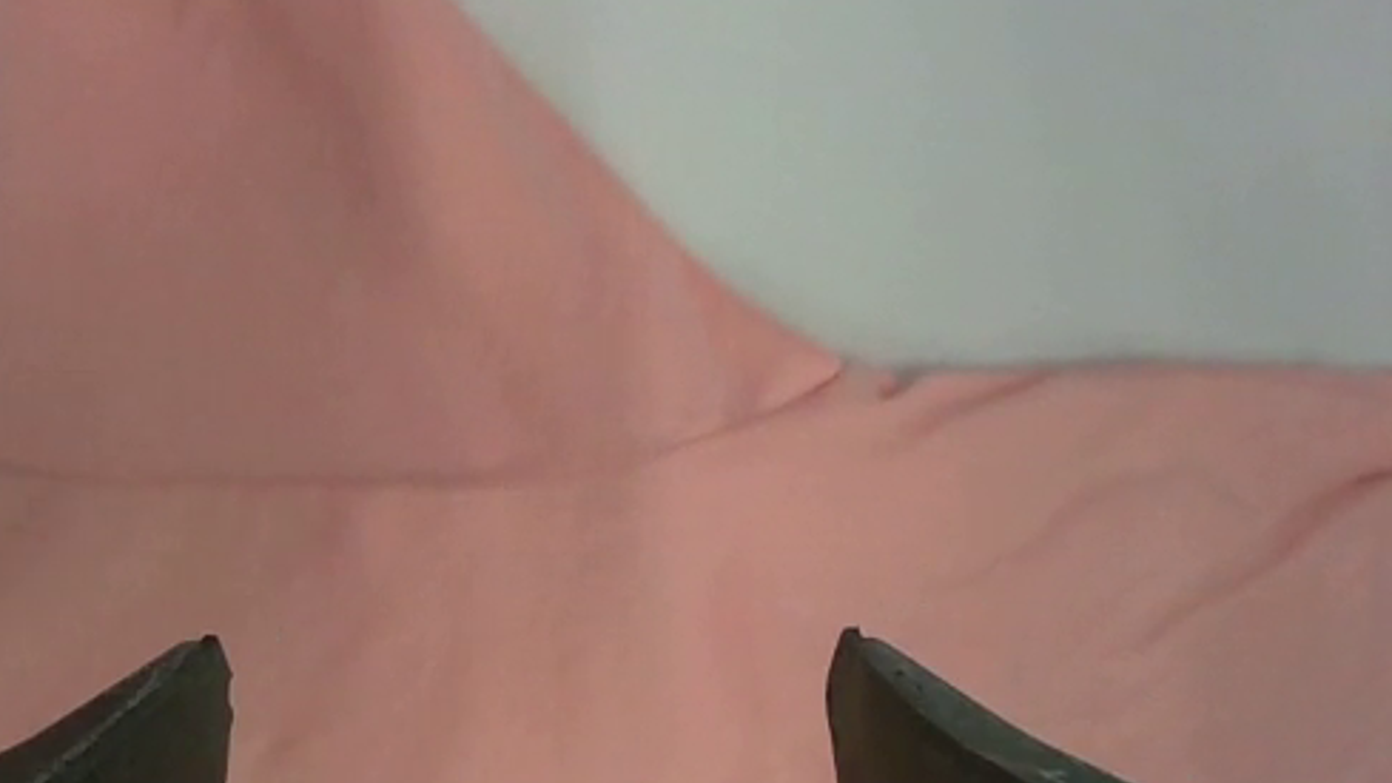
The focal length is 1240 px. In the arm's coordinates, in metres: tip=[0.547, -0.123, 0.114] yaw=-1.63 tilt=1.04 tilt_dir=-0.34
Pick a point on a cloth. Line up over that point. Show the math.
Cloth: pixel (246, 357)
Going straight down, the gripper lands at: (326, 652)
Gap right in the picture ≈ -0.016 m
Gap up in the picture ≈ 0.054 m
Picture right, in the arm's axes = (cos(yaw), sin(yaw)) = (cos(-1.63), sin(-1.63)) = (-0.059, -0.998)
Picture up, in the arm's axes = (-sin(yaw), cos(yaw)) = (0.998, -0.059)
Move = gap right × picture right + gap up × picture up = -0.016 × (-0.059, -0.998) + 0.054 × (0.998, -0.059) = (0.055, 0.013) m
Target = tip + move = (0.547, -0.123) + (0.055, 0.013) = (0.602, -0.110) m
Distance to move = √(0.055² + 0.013²) = 0.057 m
Already lined up (within 0.02 m)? 0.057 ≥ 0.02, so no
